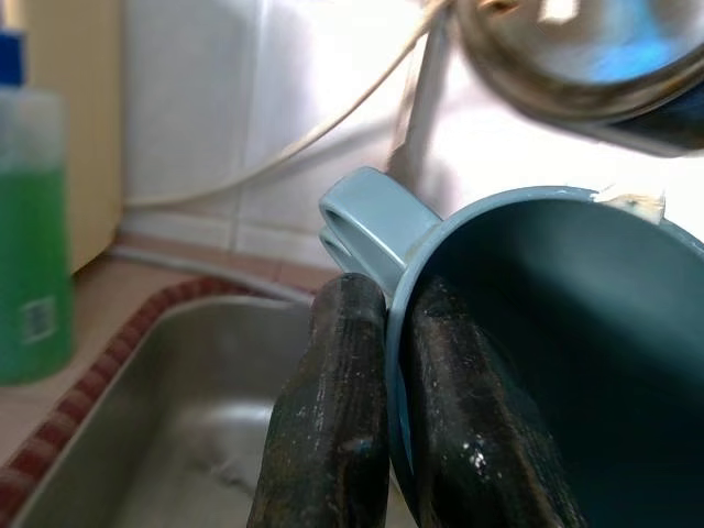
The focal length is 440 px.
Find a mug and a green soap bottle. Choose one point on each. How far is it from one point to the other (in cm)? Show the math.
Mug: at (585, 288), depth: about 9.9 cm
Green soap bottle: at (35, 277), depth: about 24.9 cm
Difference in the image plane: about 23.4 cm
Depth difference = 24.9 - 9.9 = 15.0 cm
Total distance = sqrt(difference in the image plane^2 + depth difference^2) = sqrt(23.4^2 + 15.0^2) = 27.8 cm
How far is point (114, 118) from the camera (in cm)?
40.4
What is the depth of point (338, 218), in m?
0.100
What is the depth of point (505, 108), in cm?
46.0
